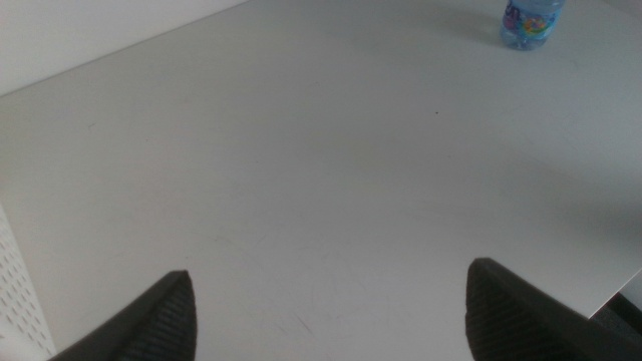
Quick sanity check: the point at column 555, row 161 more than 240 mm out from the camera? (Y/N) Y
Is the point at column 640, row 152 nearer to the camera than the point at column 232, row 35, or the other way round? the point at column 640, row 152
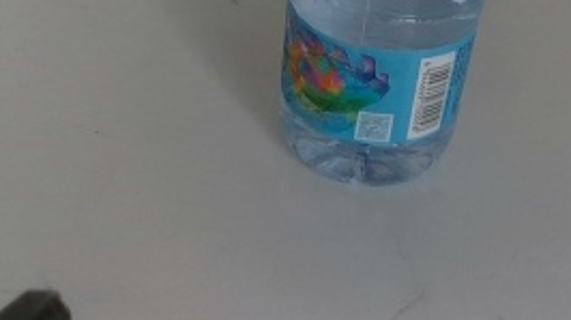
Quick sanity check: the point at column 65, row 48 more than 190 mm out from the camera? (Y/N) Y
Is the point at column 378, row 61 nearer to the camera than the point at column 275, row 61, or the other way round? the point at column 378, row 61
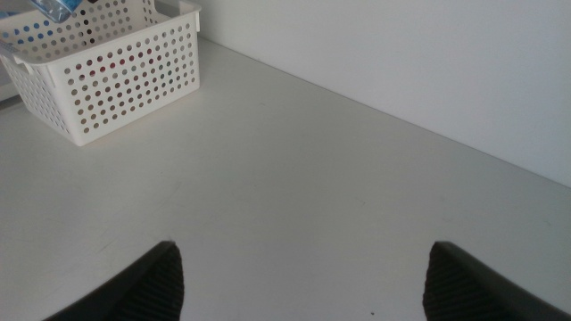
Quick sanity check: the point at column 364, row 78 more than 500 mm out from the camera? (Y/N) Y
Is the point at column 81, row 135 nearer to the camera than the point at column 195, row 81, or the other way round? the point at column 81, row 135
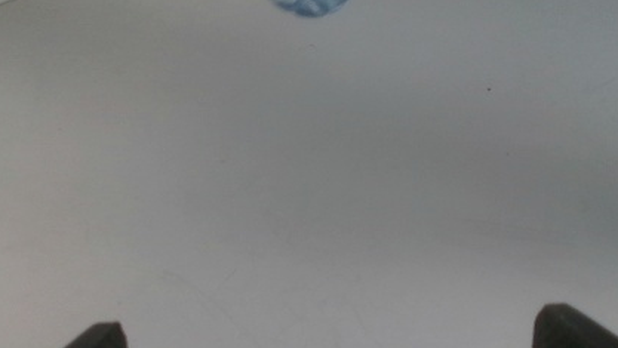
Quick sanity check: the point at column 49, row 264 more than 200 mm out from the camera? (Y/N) Y
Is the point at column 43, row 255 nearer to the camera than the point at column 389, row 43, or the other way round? the point at column 43, row 255
